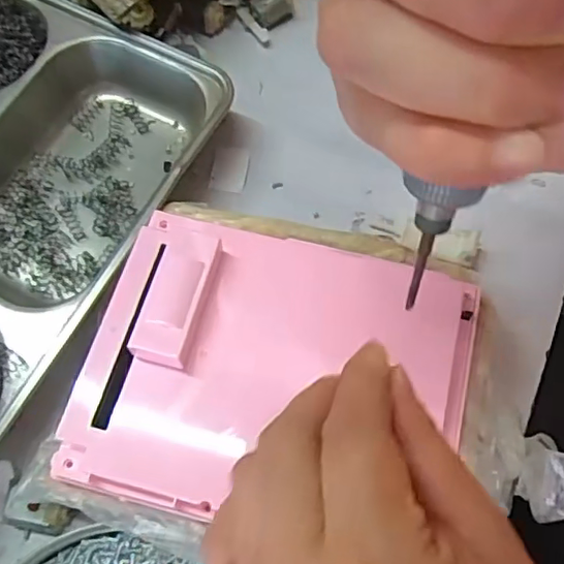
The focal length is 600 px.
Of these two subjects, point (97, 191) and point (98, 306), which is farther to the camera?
point (97, 191)

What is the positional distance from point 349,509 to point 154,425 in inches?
4.52

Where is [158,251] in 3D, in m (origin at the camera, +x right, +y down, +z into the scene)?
(-0.056, -0.014, 0.271)

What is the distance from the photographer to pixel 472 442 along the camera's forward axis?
0.837ft

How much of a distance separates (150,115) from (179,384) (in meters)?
0.19

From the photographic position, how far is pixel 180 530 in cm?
24.4

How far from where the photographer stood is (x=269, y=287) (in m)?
0.27

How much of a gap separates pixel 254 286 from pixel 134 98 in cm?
16.5

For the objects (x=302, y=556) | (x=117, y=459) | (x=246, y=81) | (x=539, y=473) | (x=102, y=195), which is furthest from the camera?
(x=246, y=81)

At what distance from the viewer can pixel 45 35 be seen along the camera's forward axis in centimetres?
35.6

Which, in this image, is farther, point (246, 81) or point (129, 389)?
point (246, 81)

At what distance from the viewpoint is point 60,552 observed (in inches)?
10.09

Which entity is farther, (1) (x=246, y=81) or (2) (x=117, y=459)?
(1) (x=246, y=81)

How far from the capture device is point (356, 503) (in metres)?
0.15

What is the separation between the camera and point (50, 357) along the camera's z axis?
0.893ft

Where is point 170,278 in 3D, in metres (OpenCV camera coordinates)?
(-0.046, -0.002, 0.249)

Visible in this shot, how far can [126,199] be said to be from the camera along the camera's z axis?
340mm

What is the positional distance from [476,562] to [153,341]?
0.14m

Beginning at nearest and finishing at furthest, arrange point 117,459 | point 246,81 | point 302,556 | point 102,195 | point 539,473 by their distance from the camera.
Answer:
point 302,556 < point 117,459 < point 539,473 < point 102,195 < point 246,81

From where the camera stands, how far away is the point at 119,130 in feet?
1.18

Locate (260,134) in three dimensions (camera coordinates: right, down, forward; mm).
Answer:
(-13, -90, 363)

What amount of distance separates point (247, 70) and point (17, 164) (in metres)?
0.15

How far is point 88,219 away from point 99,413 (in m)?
0.14
